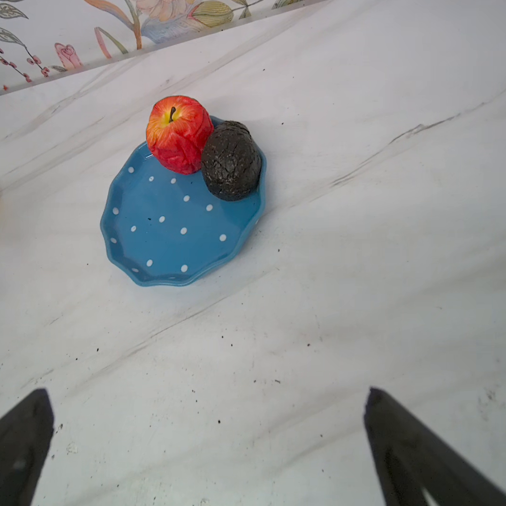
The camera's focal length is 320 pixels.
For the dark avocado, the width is 58 mm.
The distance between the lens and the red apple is 317 mm.
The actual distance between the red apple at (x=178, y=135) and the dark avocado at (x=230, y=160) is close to 65 mm.
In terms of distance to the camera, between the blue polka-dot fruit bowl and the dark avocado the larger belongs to the blue polka-dot fruit bowl.
